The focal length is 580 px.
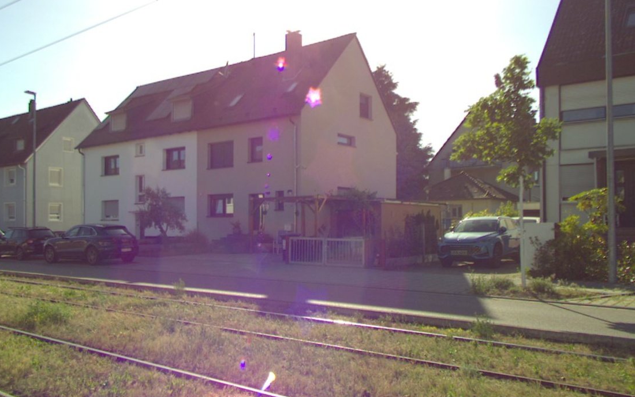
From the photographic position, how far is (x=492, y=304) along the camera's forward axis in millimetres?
10995

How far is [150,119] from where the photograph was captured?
116ft

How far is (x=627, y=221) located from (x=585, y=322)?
42.3 feet

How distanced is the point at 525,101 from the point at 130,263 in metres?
16.0

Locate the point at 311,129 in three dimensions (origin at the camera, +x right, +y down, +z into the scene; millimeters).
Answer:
(-356, -3291, 28534)

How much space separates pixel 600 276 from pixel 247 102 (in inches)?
802

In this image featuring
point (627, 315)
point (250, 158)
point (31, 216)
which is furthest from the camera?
point (31, 216)

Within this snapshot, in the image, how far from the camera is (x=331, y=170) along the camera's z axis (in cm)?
2983

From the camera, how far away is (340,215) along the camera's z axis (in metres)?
29.6

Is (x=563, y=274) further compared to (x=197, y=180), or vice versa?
(x=197, y=180)

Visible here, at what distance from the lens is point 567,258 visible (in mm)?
15421

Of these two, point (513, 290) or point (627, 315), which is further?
point (513, 290)

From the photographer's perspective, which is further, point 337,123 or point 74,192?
point 74,192

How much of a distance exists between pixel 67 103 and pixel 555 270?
45.7m

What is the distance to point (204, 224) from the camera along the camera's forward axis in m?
31.2

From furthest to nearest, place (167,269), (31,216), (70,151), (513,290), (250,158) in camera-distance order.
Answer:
(70,151)
(31,216)
(250,158)
(167,269)
(513,290)

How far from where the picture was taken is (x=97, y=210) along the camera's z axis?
3698 centimetres

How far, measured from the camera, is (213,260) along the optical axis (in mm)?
22681

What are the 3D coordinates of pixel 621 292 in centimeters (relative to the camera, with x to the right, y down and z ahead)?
(610, 186, 1234)

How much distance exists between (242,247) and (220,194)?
4867mm

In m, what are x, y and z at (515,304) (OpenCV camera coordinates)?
(3.60, 1.90, 10.99)

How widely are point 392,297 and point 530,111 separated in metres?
4.57

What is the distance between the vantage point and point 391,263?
18640mm
